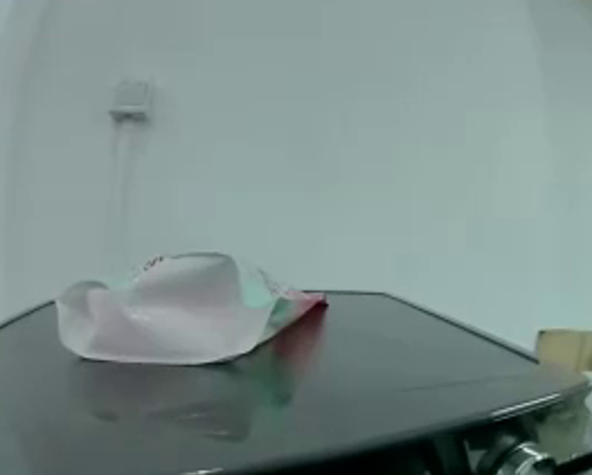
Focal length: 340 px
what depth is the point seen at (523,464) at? 143 mm
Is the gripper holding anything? No gripper fingers can be seen, and nothing in view appears to be held.
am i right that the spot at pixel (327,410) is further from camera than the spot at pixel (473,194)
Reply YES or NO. NO
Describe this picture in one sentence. A crumpled, mostly white packet with some red and green on it lies on a dark, shiny tabletop in front of a plain pale wall.
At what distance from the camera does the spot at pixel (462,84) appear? 954 mm
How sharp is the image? Rather soft and slightly blurry
